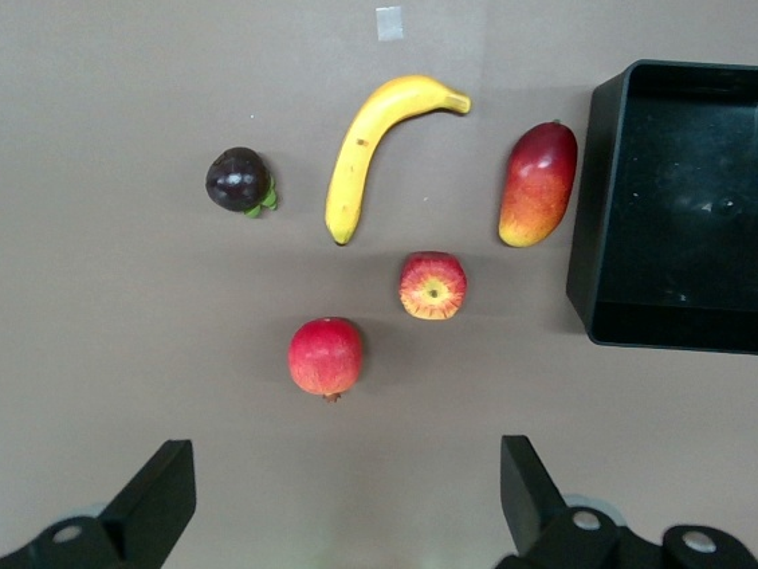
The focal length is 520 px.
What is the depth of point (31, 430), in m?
0.618
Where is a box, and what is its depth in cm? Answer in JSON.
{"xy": [592, 193], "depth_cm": 47.4}
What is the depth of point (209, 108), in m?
0.524
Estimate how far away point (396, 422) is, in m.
0.596
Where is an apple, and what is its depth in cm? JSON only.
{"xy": [432, 285], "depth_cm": 49.4}
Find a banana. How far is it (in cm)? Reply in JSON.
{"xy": [366, 146], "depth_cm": 49.4}
